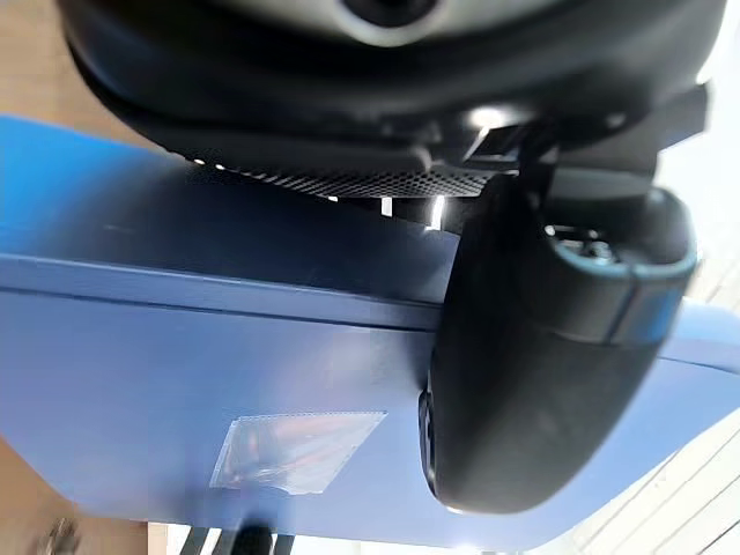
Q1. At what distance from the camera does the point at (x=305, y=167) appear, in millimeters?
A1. approx. 65 mm

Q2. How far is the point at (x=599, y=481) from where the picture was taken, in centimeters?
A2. approx. 15.7 cm

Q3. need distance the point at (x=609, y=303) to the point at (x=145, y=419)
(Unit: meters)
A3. approx. 0.128 m

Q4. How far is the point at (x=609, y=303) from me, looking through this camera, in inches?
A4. approx. 2.0 in

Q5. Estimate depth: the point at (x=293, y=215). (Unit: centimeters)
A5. approx. 8.7 cm

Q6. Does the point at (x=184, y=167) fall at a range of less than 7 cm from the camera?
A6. no

